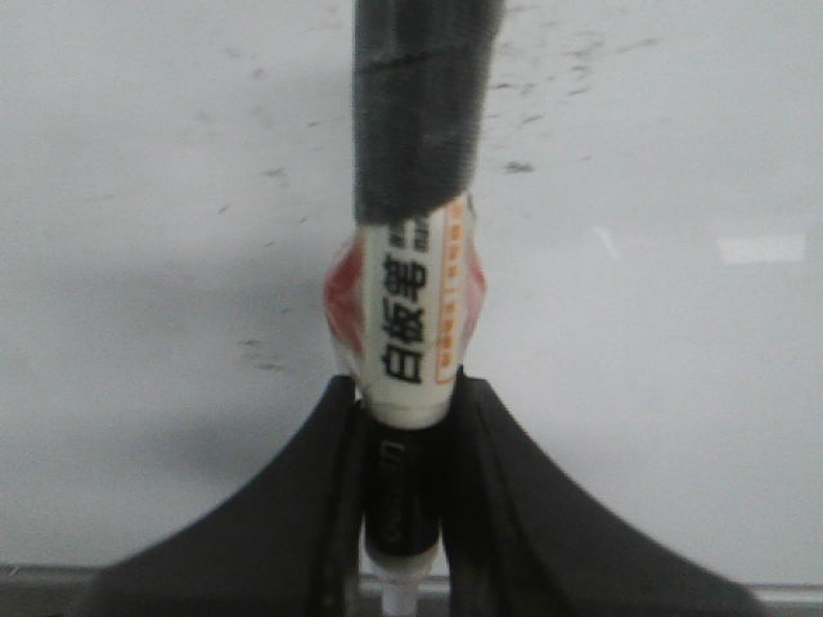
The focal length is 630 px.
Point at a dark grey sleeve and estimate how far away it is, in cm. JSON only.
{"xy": [421, 50], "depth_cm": 7.2}
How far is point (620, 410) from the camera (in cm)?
23.8
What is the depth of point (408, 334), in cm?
9.3
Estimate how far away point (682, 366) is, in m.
0.221
